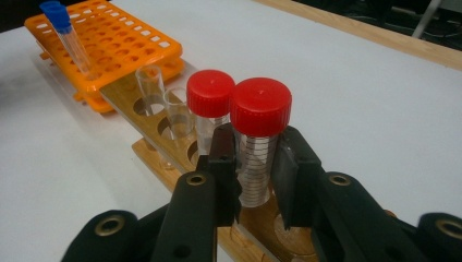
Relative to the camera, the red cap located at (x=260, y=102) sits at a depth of 0.065 m.
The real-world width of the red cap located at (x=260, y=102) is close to 0.017 m.
